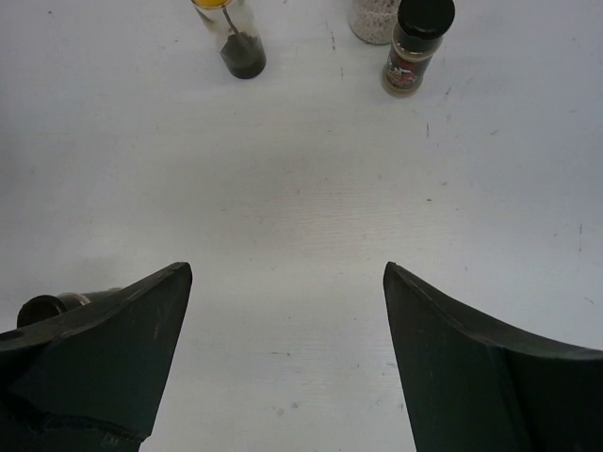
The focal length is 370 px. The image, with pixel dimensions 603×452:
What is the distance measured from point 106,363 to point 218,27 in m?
0.296

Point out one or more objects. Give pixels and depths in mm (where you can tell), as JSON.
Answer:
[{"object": "pale jar", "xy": [372, 19], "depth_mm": 344}, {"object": "brown jar", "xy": [415, 42], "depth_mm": 279}, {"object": "yellow band", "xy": [211, 3]}]

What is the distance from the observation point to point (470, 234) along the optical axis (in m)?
0.352

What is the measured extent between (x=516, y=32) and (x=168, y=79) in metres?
0.360

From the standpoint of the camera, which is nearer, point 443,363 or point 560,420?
point 560,420

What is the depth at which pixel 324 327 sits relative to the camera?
35.5 centimetres

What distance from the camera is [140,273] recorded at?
1.230 feet

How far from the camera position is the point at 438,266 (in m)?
0.351

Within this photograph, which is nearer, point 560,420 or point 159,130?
point 560,420

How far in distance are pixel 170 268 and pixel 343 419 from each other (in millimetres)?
282

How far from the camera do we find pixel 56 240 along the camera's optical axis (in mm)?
385

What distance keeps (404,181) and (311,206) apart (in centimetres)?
9.5

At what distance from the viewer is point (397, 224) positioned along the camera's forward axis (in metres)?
0.358

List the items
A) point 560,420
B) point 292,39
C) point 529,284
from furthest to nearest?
point 292,39
point 529,284
point 560,420

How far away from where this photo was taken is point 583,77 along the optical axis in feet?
1.167

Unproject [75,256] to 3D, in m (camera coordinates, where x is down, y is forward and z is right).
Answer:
(0.026, 0.382, -0.236)

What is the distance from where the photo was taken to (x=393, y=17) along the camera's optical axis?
33.6 centimetres

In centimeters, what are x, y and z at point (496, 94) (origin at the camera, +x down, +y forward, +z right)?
(-13.6, 36.1, 19.2)
